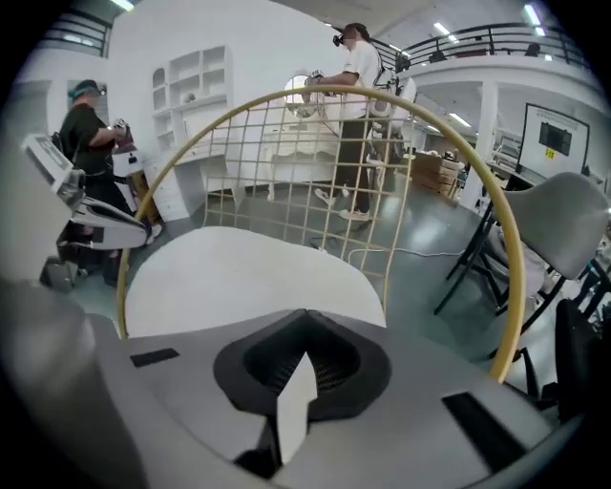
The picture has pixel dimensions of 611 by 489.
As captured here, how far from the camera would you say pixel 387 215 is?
4.496 feet

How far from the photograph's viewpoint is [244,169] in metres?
1.699

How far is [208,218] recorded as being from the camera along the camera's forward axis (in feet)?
4.382

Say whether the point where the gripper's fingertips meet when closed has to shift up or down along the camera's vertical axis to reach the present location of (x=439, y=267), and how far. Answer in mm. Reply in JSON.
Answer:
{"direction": "down", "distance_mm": 124}

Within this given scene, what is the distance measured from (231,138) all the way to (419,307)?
2362 mm

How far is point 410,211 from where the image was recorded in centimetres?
145.9

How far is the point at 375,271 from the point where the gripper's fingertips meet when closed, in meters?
0.836

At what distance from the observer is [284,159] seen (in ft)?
5.626

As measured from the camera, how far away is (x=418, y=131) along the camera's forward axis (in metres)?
3.982

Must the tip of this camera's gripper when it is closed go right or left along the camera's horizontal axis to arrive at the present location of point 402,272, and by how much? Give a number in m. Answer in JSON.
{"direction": "right", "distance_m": 0.605}

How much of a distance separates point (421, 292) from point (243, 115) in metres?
2.357

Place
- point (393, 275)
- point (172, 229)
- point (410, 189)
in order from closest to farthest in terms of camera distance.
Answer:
point (393, 275) < point (172, 229) < point (410, 189)

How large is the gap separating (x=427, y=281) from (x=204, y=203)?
242.5 centimetres

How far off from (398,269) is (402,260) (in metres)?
0.110

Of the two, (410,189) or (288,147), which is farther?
(410,189)

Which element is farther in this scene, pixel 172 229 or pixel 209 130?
pixel 172 229

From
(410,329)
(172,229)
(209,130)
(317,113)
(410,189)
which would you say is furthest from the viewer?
(410,189)

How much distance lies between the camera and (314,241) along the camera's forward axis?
108.7 centimetres

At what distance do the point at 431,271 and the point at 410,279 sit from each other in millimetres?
203

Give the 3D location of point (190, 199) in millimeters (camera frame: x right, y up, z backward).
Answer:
(-1370, 517, -1409)

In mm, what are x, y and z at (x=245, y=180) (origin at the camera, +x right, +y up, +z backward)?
(-815, 839, -1792)

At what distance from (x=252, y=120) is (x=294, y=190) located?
103.4 centimetres

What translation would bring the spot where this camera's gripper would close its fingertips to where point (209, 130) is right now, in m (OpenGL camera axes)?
(-0.203, 0.299, -0.126)

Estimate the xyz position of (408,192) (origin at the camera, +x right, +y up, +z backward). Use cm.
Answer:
(171.8, 84.1, -205.0)

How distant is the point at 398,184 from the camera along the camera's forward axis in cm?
248.0

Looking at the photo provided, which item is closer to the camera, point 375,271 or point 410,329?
point 410,329

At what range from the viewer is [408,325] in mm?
536
